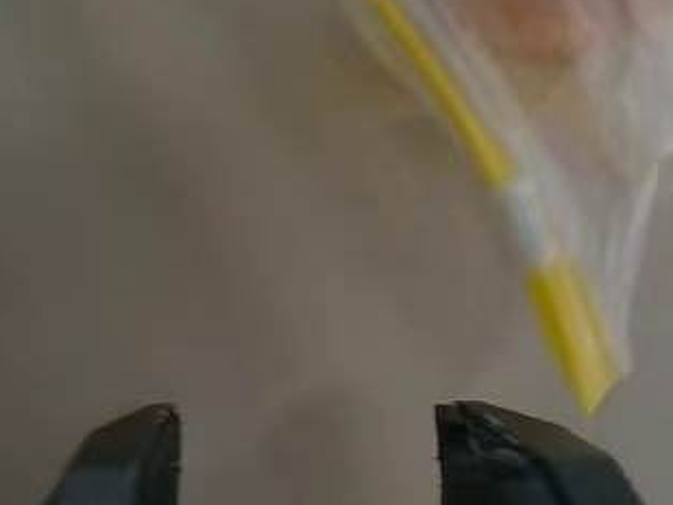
Q1. The spot at pixel (46, 96): more than 6 cm from the lens or not?
A1. yes

Q2. Straight-line distance, the spot at pixel (297, 384) to the spot at pixel (297, 299)? Use cm.
A2. 1.5 cm

Q3. Tell me the distance from the viewpoint to the spot at pixel (118, 482). Use cm.
A3. 7.0 cm

